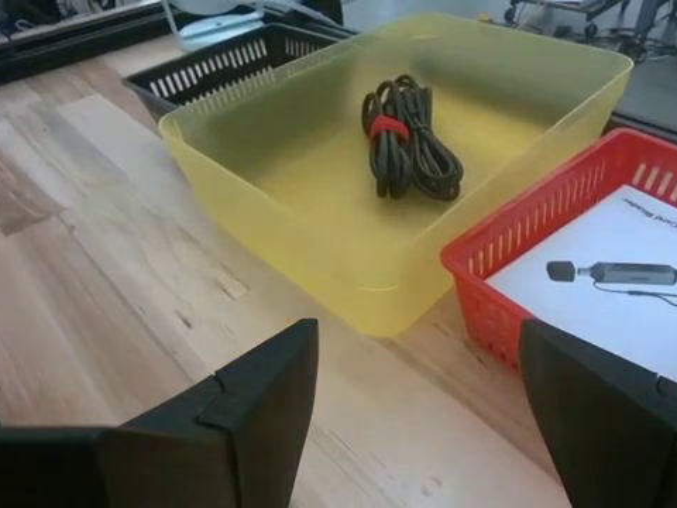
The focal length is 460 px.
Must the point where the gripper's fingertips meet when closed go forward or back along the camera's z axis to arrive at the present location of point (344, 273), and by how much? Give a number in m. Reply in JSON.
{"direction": "forward", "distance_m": 0.091}

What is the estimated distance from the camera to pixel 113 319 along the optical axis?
0.261 metres

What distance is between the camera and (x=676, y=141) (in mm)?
298

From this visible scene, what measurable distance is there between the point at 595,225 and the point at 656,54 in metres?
2.968

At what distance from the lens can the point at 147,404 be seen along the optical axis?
220 millimetres

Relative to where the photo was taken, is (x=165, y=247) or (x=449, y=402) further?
(x=165, y=247)

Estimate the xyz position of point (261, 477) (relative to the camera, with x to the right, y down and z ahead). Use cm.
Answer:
(-1.2, 3.4, 7.1)

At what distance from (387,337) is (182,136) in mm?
175

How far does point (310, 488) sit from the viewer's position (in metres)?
0.183

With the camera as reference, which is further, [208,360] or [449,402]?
[208,360]

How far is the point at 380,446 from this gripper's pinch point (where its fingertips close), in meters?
0.104

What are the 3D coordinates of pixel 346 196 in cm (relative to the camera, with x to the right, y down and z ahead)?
(0.6, -3.9, 31.6)

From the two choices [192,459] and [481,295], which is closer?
[192,459]

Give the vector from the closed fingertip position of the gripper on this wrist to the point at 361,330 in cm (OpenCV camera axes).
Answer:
(-0.8, 2.0, 12.7)

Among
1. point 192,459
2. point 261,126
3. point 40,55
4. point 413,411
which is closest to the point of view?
point 192,459

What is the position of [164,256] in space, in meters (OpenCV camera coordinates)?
(-0.107, 0.001, 0.295)

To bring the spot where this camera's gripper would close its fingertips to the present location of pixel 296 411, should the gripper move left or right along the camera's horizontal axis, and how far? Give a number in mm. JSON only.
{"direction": "left", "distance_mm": 28}

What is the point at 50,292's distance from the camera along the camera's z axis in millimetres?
281

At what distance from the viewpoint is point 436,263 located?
0.676 feet

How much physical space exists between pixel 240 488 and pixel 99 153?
0.399 m

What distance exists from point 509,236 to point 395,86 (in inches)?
7.77

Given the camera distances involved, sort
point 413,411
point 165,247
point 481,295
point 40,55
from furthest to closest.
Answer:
point 40,55
point 165,247
point 413,411
point 481,295

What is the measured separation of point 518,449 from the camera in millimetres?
183

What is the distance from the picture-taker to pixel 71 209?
1.124 feet

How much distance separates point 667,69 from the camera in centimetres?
228.1

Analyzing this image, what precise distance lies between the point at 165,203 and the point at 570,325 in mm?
274

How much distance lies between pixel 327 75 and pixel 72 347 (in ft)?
0.812
